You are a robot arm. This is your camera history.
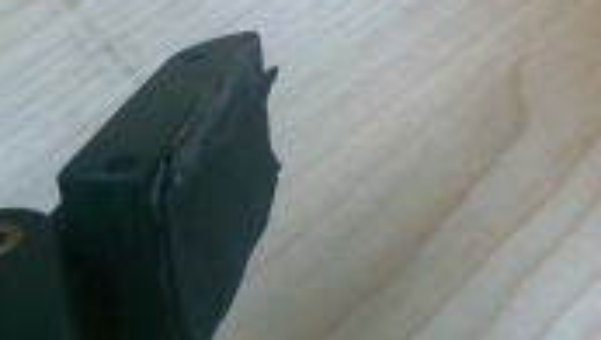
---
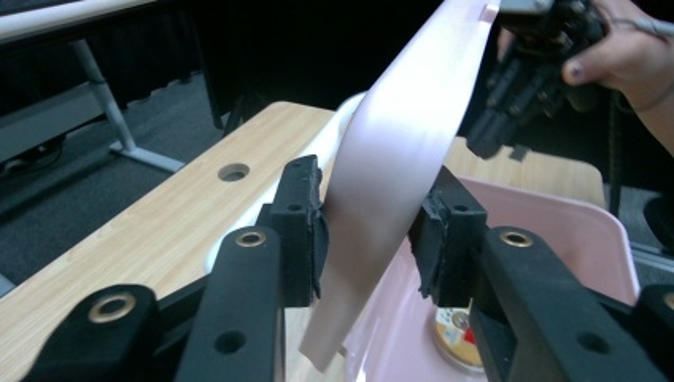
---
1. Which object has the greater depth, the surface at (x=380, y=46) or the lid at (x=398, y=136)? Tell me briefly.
The surface at (x=380, y=46).
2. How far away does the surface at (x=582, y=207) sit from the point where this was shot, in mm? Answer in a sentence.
I'd say 331 millimetres.
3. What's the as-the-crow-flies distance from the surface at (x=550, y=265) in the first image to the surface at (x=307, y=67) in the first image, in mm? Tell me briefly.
Around 71 millimetres.
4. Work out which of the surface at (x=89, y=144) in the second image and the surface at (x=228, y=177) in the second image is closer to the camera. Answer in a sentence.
The surface at (x=228, y=177) in the second image is nearer the lens.
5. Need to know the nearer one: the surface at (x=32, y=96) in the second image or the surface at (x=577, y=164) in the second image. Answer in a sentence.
The surface at (x=577, y=164) in the second image is closest.
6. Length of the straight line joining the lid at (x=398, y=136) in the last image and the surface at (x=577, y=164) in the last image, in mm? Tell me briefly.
583 millimetres
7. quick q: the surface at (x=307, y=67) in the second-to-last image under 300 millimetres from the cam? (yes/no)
Yes
